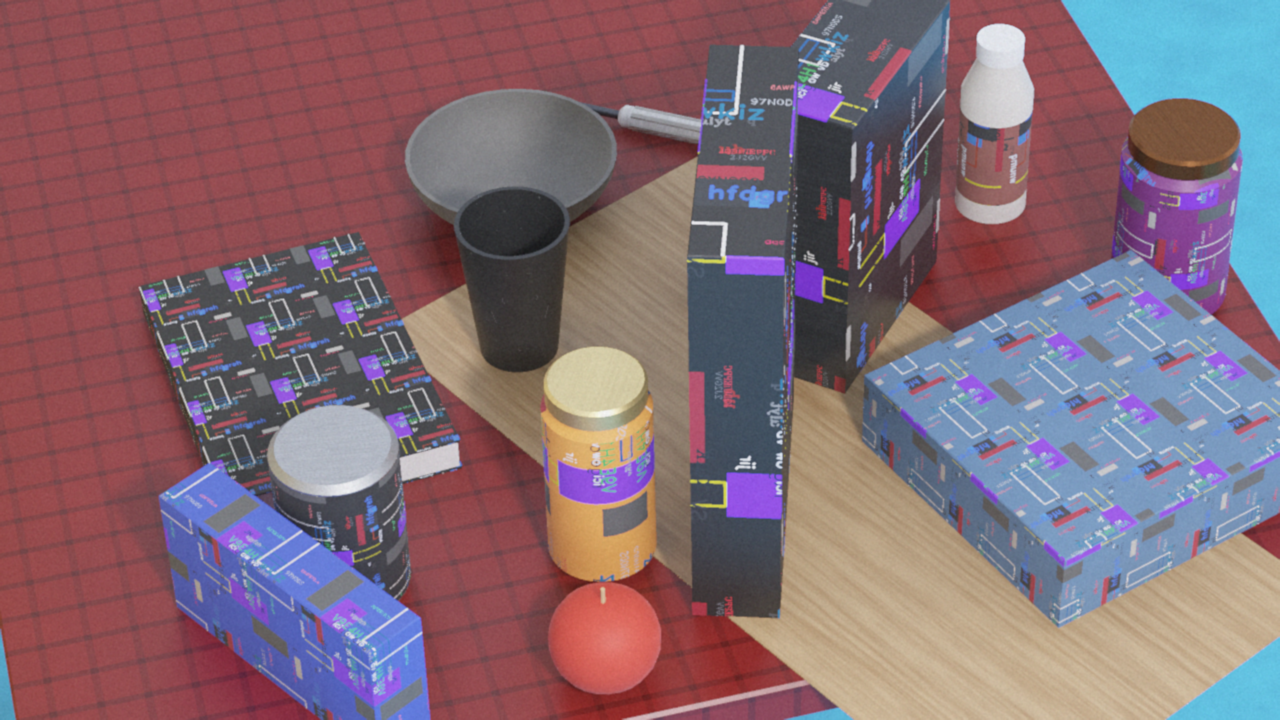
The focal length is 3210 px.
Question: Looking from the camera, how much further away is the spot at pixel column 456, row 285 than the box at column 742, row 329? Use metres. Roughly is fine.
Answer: Around 0.4 m, I think.

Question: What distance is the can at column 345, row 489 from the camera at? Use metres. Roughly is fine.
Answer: Around 1.8 m.

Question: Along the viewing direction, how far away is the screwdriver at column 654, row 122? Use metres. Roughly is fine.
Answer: Depth: 2.2 m.

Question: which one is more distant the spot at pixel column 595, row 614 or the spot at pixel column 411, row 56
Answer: Looks like the spot at pixel column 411, row 56.

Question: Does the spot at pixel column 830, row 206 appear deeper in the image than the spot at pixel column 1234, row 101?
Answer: No.

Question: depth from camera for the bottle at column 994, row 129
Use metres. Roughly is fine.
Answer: The depth is 2.1 m.

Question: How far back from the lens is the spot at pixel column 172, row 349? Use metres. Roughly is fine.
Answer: The camera is 2.0 m from the spot at pixel column 172, row 349.

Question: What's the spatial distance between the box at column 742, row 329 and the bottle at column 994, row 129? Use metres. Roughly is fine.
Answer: Straight line: 0.4 m.

